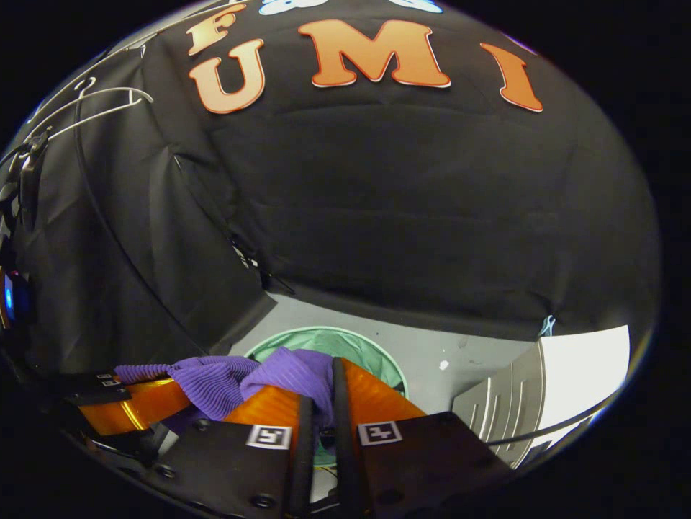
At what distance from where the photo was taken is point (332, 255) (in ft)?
2.494

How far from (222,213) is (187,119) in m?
0.446

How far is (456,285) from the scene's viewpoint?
0.698 m

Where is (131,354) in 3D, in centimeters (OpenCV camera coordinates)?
(-88.0, 45.5, 56.8)

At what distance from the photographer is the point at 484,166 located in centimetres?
47.7

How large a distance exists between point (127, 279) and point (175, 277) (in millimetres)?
207

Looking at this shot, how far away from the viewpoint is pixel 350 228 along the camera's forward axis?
0.681 m

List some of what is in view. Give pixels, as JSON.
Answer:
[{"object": "hamper", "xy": [349, 346]}, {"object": "white slatted panel", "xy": [543, 389]}, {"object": "purple garment", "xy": [255, 378]}]

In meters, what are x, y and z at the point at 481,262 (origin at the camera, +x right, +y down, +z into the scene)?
(0.420, 0.006, 0.624)

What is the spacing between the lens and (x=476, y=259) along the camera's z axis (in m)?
0.624

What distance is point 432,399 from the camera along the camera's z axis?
0.564 metres

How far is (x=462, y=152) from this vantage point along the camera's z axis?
473mm

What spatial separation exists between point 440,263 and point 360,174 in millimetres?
378

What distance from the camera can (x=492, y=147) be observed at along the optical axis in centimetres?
44.2

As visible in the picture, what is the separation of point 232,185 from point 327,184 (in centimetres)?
35.4

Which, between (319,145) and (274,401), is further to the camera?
(319,145)

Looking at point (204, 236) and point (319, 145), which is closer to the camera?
point (319, 145)

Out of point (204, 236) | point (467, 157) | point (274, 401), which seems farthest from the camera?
point (204, 236)
